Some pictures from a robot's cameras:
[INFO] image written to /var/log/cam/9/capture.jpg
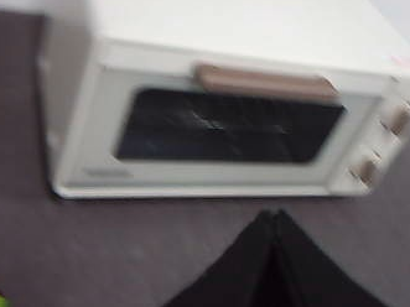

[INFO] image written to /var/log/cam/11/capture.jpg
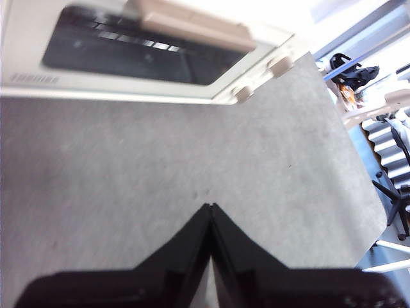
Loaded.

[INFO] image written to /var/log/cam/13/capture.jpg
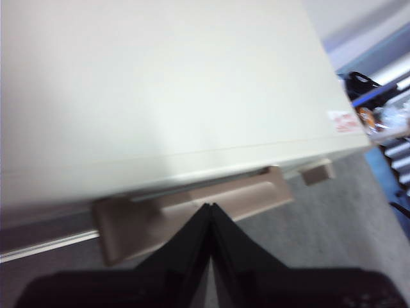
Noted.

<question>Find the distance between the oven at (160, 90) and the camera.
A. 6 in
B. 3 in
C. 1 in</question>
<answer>A</answer>
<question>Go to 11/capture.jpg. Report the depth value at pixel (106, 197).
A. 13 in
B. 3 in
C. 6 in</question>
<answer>A</answer>
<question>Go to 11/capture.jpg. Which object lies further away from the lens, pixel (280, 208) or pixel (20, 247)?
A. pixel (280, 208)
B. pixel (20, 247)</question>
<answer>A</answer>
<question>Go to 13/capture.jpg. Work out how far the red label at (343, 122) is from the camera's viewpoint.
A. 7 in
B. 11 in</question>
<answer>B</answer>
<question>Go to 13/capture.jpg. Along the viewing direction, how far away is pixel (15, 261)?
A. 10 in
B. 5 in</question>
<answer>A</answer>
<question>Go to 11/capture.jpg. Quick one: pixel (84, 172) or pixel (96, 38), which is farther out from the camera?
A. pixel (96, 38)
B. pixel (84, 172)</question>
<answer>B</answer>
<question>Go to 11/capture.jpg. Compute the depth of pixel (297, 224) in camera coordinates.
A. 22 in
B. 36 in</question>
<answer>A</answer>
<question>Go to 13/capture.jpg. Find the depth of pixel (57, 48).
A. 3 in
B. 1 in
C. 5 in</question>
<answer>C</answer>
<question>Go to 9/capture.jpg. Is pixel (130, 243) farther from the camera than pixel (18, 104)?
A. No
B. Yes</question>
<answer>A</answer>
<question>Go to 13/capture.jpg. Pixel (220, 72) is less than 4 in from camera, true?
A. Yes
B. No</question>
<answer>B</answer>
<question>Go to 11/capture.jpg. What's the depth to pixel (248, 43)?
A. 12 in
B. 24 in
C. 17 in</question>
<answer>A</answer>
